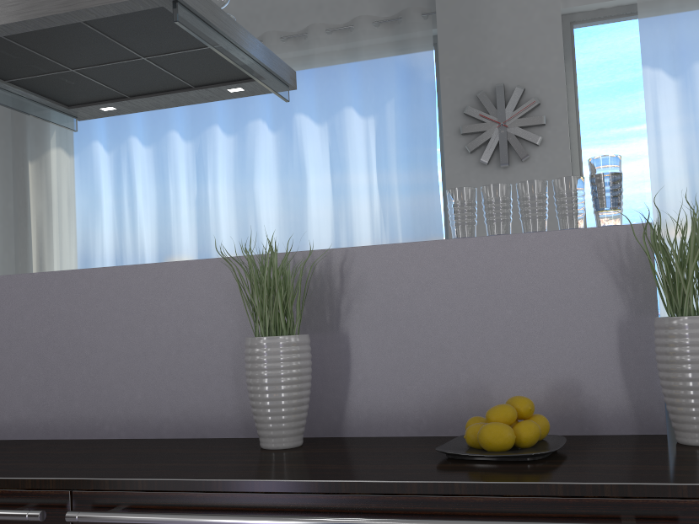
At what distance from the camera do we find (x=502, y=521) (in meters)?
1.13

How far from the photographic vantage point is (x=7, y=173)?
574 centimetres

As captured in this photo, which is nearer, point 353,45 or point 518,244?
point 518,244

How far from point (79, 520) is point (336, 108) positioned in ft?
12.9

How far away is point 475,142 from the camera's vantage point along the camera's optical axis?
4535 mm

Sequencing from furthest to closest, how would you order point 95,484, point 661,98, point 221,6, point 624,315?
1. point 661,98
2. point 221,6
3. point 624,315
4. point 95,484

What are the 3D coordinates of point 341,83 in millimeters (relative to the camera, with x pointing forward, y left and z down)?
(4995, 49, -1180)

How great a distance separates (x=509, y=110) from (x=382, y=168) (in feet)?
2.87

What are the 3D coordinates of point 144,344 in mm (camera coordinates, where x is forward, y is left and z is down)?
(1919, 523, 213)

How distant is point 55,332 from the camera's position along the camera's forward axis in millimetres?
2002

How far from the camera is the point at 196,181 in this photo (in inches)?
205

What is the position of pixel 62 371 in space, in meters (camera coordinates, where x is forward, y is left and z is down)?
(1.99, 0.76, 0.29)

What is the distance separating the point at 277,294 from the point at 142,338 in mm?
498

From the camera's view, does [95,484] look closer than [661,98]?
Yes

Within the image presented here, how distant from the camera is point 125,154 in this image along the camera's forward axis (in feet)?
17.8

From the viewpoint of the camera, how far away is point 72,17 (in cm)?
217

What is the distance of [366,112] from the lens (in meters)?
4.86

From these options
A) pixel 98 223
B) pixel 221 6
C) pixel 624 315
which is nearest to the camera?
pixel 624 315

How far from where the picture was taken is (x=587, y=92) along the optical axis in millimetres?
4686

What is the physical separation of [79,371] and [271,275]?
0.59 m

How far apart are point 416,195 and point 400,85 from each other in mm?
740

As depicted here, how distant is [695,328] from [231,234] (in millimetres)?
4004

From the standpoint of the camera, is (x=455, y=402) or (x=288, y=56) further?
(x=288, y=56)
